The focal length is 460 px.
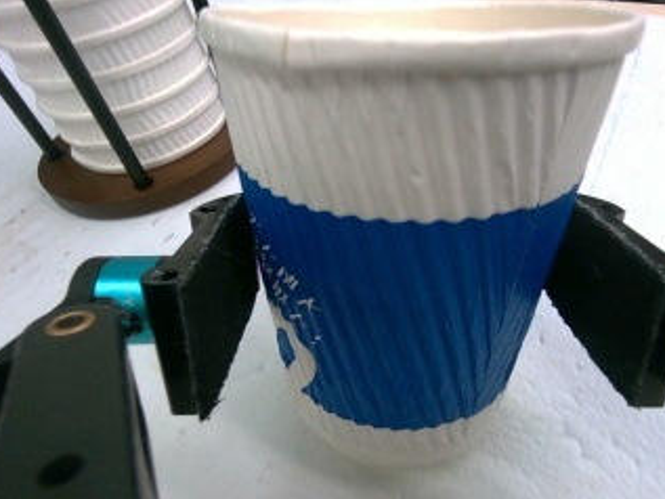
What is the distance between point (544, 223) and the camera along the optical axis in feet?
0.223

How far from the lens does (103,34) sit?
17.3cm

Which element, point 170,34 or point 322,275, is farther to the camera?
point 170,34

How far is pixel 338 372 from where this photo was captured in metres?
0.083

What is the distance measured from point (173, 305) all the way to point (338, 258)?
2.6 centimetres

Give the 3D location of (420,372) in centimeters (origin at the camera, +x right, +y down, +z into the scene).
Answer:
(1.5, 2.1, 7.8)

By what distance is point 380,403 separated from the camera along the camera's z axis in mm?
84

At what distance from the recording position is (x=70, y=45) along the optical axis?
161 millimetres

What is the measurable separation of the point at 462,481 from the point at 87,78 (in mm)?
179

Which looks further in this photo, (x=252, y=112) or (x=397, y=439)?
(x=397, y=439)

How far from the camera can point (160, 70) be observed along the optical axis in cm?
19.3

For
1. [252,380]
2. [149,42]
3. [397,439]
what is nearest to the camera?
[397,439]

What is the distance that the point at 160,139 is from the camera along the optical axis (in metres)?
0.207

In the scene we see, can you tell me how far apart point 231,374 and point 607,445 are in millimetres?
109

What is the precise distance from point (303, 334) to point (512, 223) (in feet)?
0.135

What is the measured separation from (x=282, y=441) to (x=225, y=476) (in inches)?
0.67

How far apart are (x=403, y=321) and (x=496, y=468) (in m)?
0.069

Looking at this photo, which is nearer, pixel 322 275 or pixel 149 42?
pixel 322 275

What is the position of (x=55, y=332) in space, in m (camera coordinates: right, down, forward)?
(-0.038, 0.011, 0.065)

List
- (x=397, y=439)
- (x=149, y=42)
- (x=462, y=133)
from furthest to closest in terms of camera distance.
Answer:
(x=149, y=42)
(x=397, y=439)
(x=462, y=133)

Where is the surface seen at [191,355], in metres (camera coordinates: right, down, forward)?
(-0.022, 0.017, 0.073)

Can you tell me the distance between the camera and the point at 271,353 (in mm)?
150

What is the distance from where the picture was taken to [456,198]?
0.060m
